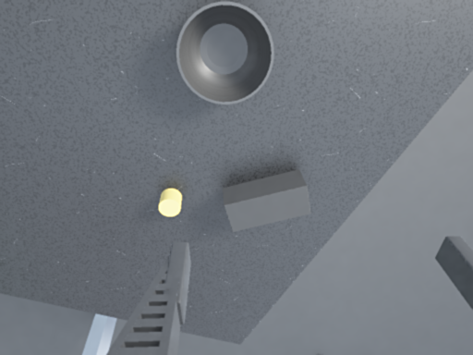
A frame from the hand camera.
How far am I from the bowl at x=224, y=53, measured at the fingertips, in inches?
~12.8 in
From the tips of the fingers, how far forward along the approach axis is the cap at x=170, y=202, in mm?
~290 mm
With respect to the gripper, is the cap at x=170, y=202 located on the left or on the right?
Left
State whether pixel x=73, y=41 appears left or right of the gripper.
Left
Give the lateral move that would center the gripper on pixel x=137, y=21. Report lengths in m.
Left: 0.135 m
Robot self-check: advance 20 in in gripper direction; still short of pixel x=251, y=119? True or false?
False
